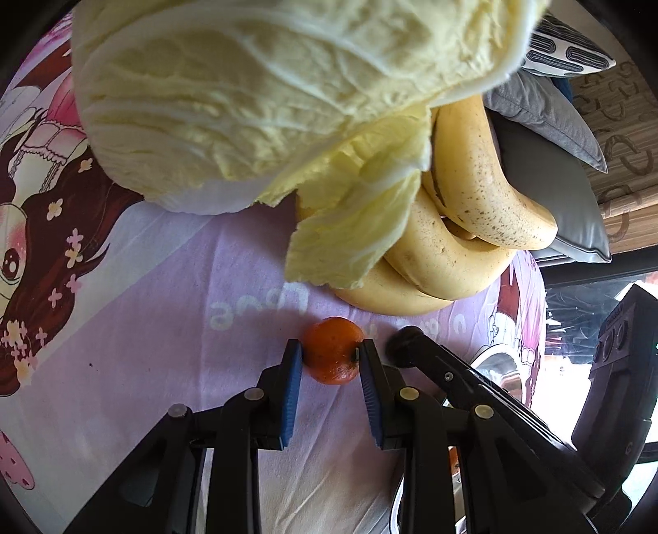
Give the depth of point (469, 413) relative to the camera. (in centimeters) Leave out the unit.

6.8

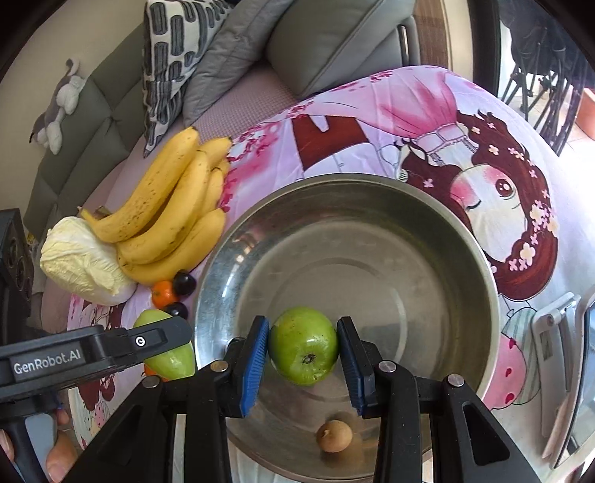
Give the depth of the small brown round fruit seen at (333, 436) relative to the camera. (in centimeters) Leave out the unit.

11.3

